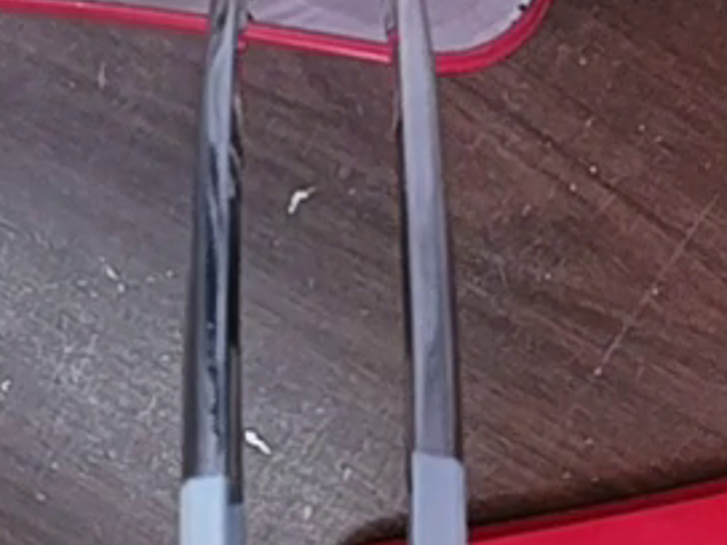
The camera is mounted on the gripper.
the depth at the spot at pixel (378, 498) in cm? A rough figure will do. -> I'd say 25 cm.
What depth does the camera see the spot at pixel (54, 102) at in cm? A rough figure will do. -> Maybe 23 cm.
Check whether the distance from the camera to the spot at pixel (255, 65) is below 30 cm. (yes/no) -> Yes.
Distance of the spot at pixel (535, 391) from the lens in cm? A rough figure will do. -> About 24 cm.
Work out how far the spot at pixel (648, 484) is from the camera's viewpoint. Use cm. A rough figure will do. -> I'd estimate 24 cm.
